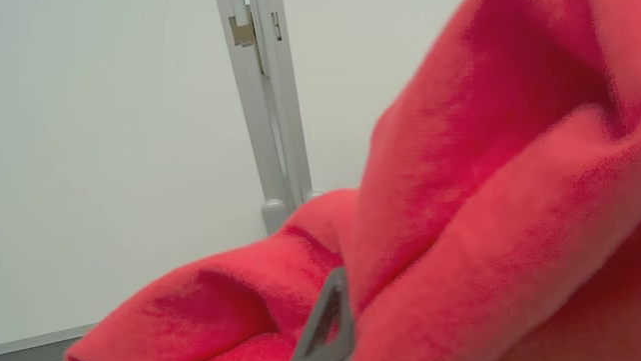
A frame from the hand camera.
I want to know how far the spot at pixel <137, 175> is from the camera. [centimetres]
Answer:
I'd estimate 74.1 centimetres.
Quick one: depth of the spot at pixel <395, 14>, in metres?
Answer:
Depth: 0.713 metres.
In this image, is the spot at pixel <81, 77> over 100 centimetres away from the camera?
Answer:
no
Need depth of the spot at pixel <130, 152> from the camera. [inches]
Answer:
Estimated at 28.6 inches.
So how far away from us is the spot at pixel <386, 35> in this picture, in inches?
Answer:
28.4 inches or so.
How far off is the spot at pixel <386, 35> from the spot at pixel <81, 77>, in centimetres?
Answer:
That's roughly 41.7 centimetres.
